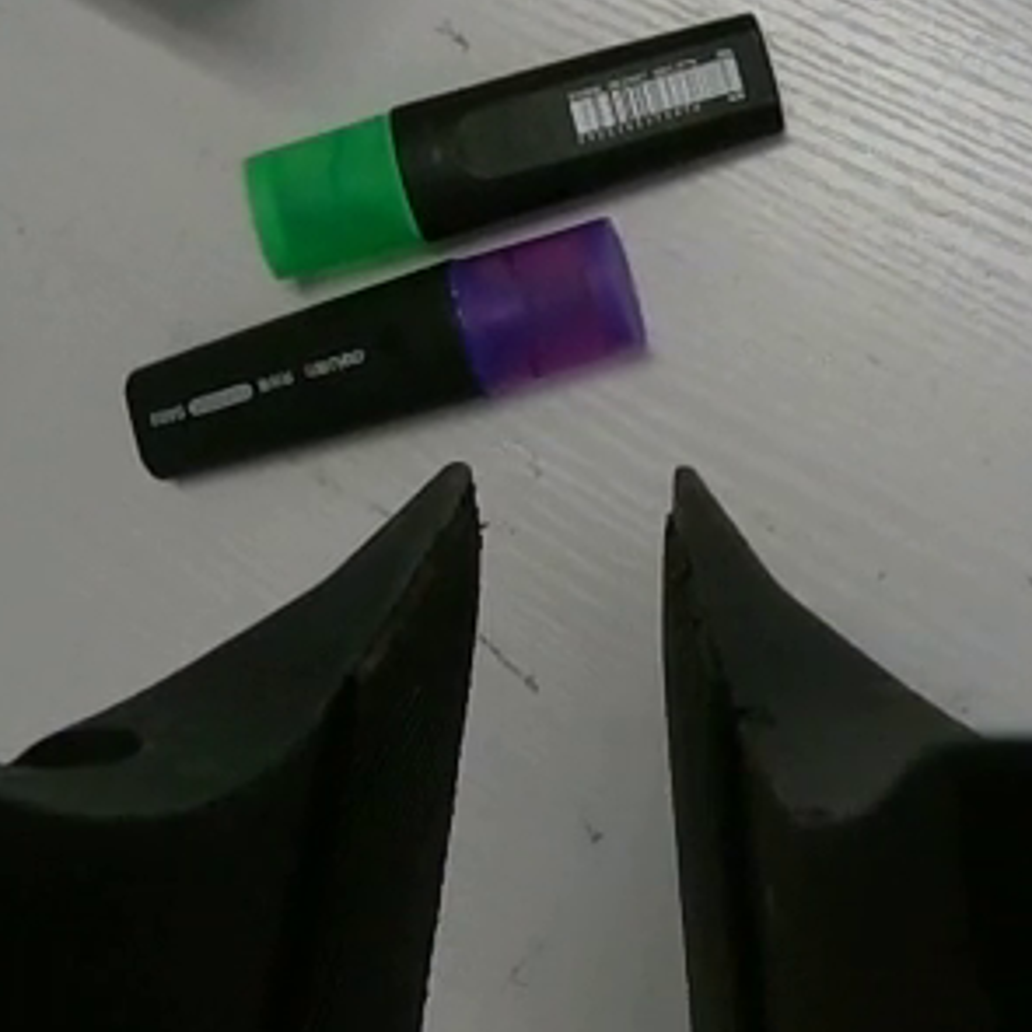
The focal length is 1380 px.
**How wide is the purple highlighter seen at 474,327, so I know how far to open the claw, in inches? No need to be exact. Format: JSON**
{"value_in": 1}

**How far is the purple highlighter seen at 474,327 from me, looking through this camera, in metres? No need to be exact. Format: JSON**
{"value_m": 0.26}

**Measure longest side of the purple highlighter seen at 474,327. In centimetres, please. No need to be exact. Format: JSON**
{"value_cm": 10}

